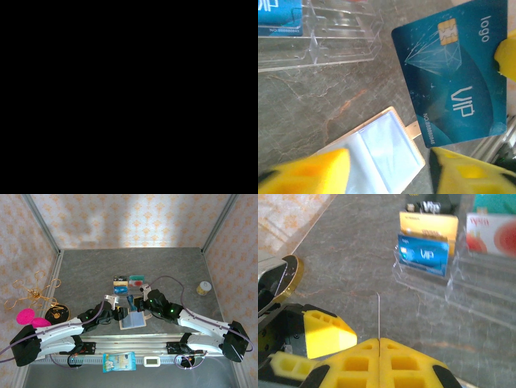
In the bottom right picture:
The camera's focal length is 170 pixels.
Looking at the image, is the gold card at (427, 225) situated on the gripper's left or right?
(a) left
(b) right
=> b
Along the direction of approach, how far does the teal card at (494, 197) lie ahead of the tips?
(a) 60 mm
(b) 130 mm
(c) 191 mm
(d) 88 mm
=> b
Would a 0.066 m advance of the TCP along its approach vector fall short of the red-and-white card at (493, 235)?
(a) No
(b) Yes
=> b
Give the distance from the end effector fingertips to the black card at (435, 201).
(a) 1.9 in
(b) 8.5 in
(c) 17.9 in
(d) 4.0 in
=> b
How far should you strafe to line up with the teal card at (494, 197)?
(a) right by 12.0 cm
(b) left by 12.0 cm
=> a
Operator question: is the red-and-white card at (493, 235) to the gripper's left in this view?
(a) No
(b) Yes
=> a
